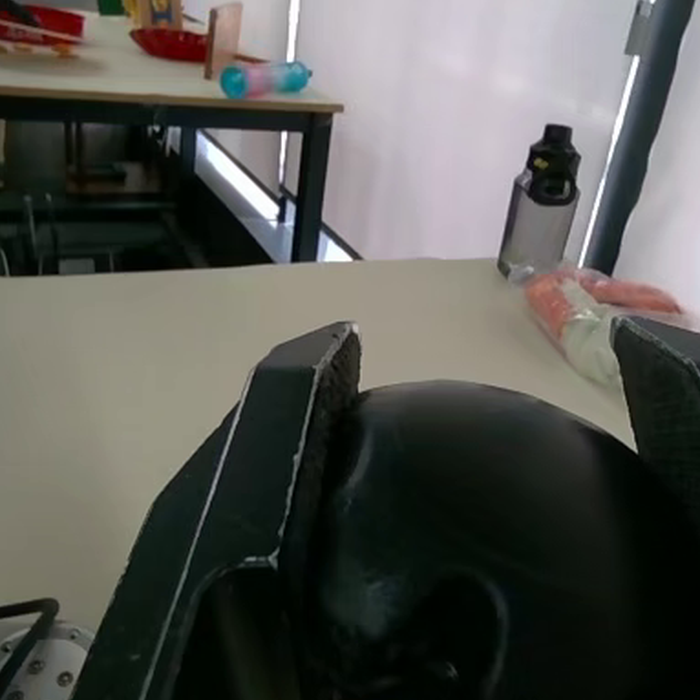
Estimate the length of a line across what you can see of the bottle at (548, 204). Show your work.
True size ≈ 8.2 cm
Opposite edges: (513, 197), (573, 210)
Size in pixels = √((573 - 513)² + (210 - 197)²) = 61 px
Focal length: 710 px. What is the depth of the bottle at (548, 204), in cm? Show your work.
Depth = focal length · true size / size in pixels = 710 · 8.2 / 61 = 95.4 cm
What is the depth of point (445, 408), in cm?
8.0
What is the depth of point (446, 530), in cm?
6.5
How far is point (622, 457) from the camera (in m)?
0.080
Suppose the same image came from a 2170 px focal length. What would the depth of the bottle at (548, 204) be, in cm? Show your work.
Depth = focal length · true size / size in pixels = 2170 · 8.2 / 61 = 291.7 cm
